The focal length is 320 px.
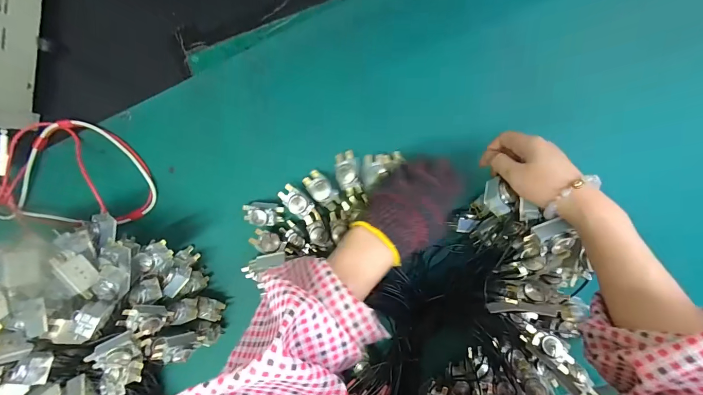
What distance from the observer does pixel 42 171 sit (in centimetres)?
49.2

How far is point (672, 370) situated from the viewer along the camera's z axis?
197 millimetres

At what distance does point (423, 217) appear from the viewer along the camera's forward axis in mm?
320

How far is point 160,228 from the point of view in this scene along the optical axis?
471 millimetres

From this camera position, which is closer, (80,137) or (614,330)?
(614,330)

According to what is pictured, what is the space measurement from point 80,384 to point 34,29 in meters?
0.492

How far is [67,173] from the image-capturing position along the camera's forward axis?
50.5 cm

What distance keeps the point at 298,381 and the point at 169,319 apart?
0.968 ft

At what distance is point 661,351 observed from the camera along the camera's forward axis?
0.202m

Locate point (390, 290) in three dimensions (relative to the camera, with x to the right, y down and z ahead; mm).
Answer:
(52, 125, 428)

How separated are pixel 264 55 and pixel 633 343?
0.488m

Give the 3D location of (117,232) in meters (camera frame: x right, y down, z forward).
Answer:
(-0.317, 0.048, 0.429)

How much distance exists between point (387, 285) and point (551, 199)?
0.224m

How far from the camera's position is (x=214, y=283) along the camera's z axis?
1.565ft

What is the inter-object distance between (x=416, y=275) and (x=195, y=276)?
314 millimetres

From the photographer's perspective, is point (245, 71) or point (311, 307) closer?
point (311, 307)

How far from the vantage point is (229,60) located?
0.447 meters

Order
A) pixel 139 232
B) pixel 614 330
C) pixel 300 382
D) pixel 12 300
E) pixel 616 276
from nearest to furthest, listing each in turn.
1. pixel 300 382
2. pixel 614 330
3. pixel 616 276
4. pixel 12 300
5. pixel 139 232

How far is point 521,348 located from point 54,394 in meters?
0.571

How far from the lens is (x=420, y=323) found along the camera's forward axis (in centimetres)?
42.7

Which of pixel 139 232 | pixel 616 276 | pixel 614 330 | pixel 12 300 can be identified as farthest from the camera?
pixel 139 232

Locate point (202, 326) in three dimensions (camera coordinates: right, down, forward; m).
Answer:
(-0.210, 0.182, 0.449)

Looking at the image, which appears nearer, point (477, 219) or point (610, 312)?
point (610, 312)
